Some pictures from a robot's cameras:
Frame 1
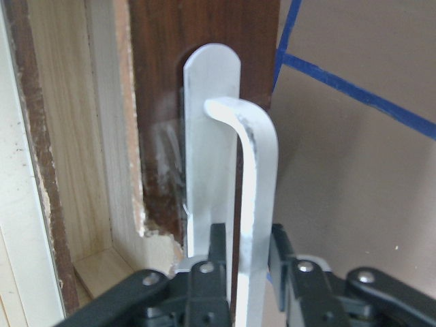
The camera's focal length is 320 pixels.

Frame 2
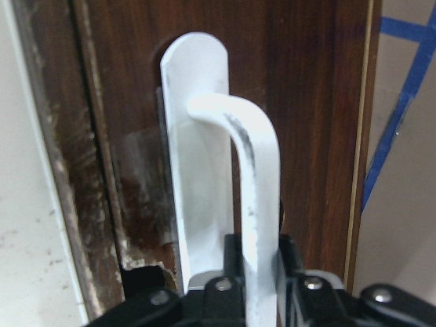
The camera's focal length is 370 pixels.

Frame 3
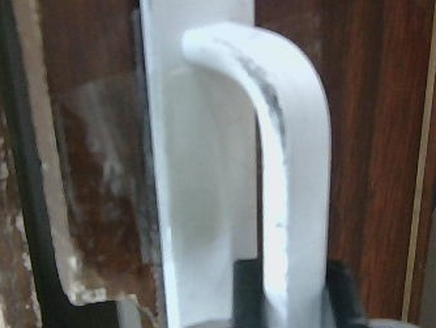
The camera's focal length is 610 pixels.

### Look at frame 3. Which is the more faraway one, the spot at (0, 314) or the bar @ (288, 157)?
the spot at (0, 314)

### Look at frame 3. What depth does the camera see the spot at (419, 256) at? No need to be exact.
roughly 30 cm

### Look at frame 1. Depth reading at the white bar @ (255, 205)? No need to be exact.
roughly 12 cm

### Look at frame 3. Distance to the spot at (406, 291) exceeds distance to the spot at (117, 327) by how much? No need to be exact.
roughly 12 cm

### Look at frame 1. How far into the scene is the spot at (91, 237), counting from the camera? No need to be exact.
roughly 39 cm

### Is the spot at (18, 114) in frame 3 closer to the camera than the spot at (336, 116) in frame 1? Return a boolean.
true

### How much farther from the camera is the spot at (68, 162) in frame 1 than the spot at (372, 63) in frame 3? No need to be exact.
11 cm

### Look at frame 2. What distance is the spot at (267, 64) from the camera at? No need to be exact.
roughly 17 cm

